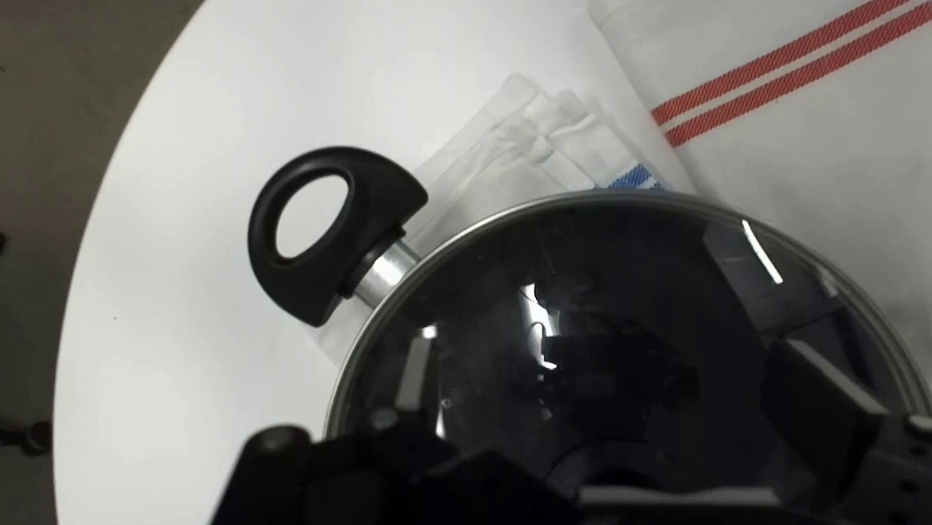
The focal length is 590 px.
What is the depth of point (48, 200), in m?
1.32
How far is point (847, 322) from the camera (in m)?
0.23
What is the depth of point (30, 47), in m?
1.30
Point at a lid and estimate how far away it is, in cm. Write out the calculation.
Location: (603, 308)
Edges: (358, 338), (903, 350)
Size in pixels = sqrt((903 - 358)^2 + (350 - 338)^2) = 545 px
Actual size ≈ 21.5 cm
Depth = focal length * actual size / size in pixels = 590 * 21.5 / 545 = 23.3 cm
